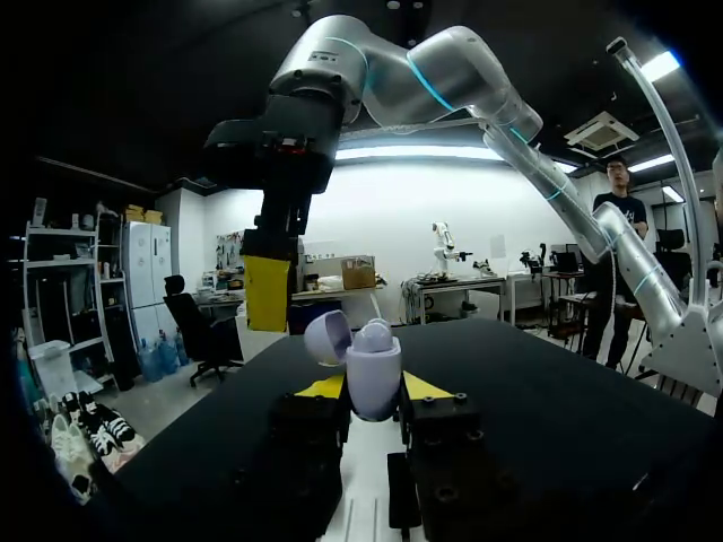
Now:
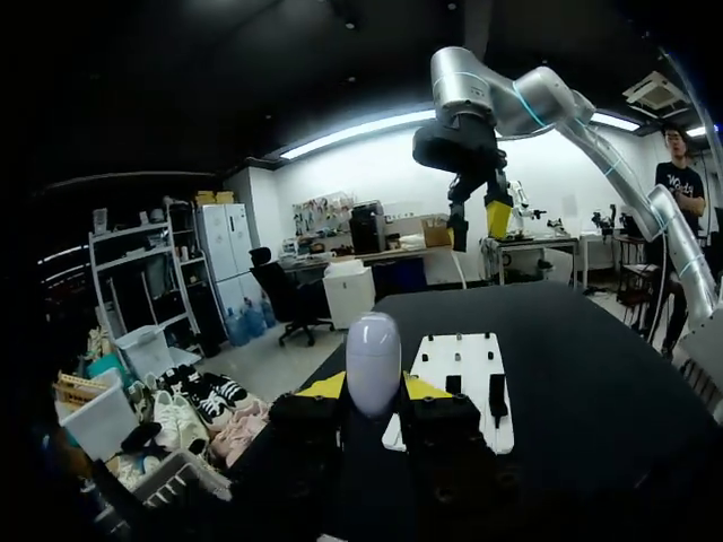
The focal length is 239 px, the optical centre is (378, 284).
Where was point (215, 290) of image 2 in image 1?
[131, 317]
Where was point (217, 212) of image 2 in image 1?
[143, 232]
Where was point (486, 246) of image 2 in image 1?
[407, 289]
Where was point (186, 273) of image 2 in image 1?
[106, 293]
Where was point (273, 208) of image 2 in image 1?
[198, 236]
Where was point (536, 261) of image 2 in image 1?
[460, 303]
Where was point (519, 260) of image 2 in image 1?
[441, 303]
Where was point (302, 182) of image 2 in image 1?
[229, 212]
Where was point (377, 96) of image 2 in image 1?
hidden
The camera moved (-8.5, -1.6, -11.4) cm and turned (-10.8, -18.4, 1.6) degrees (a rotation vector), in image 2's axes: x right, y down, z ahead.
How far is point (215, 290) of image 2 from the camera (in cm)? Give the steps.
Match in image 1: (131, 317)
Lens distortion: too large to triangulate
Estimated depth ≈ 267.2 cm
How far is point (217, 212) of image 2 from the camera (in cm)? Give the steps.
Match in image 1: (143, 232)
Lens distortion: too large to triangulate
Estimated depth ≈ 268.8 cm
